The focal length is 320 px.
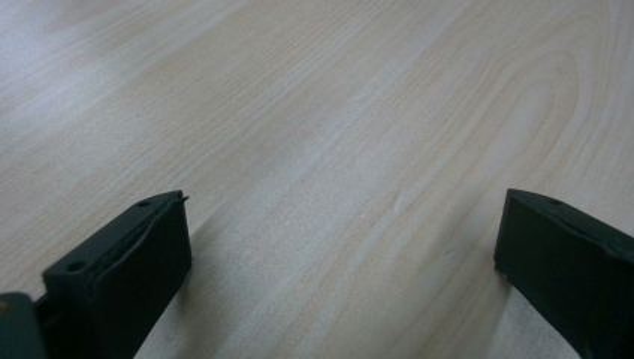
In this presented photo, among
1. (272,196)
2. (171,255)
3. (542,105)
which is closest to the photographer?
(171,255)

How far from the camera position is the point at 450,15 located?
0.163 m

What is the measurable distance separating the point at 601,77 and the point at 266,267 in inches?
6.59

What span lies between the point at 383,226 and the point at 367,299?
0.080ft

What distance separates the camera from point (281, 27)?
0.510 feet

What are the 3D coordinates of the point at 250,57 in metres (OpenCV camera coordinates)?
(-0.029, -0.055, 0.145)

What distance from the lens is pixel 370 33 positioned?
0.155m

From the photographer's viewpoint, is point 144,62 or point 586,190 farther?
point 144,62

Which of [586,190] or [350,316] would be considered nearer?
[350,316]

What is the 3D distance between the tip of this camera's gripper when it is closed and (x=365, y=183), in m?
0.010

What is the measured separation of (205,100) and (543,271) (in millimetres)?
125

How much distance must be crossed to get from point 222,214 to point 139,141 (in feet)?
0.151

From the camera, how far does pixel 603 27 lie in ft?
0.528

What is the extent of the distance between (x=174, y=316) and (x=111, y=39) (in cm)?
12.9

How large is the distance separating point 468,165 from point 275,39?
10.2 cm

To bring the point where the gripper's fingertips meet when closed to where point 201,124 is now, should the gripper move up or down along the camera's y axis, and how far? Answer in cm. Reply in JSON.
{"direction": "up", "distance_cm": 2.8}

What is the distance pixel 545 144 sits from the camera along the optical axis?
0.127m

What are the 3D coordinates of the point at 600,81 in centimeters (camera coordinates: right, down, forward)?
(12.7, -4.3, 14.3)

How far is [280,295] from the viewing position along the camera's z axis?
0.097m

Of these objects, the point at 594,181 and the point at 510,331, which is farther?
the point at 594,181

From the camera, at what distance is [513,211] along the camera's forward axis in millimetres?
81

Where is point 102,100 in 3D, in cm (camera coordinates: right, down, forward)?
(-8.7, -3.2, 13.1)

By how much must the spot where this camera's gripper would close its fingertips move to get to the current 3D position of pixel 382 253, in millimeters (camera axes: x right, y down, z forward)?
(11, 17, -8)

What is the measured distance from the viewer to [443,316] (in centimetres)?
9.6

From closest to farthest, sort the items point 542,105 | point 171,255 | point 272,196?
point 171,255 → point 272,196 → point 542,105

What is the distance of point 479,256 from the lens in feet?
0.343

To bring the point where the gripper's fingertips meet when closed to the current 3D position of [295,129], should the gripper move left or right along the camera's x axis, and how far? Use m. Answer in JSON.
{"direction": "left", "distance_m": 0.019}
